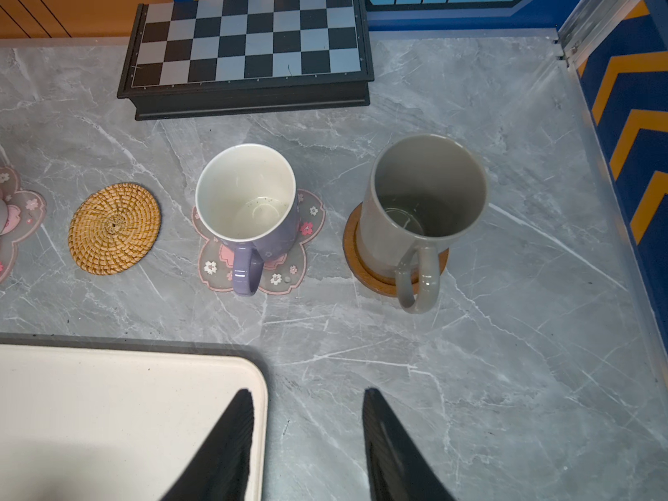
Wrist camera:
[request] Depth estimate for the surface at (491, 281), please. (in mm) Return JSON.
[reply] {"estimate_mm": 310}
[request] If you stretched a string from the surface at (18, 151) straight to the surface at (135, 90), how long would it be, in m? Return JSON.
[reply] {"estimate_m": 0.186}
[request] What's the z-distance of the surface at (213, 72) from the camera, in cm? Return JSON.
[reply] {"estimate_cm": 33.3}
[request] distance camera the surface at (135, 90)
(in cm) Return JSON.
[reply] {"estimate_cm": 32.1}
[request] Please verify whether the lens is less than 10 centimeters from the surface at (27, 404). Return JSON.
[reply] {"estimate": false}
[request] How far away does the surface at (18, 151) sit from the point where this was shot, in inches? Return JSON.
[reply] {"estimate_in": 13.1}
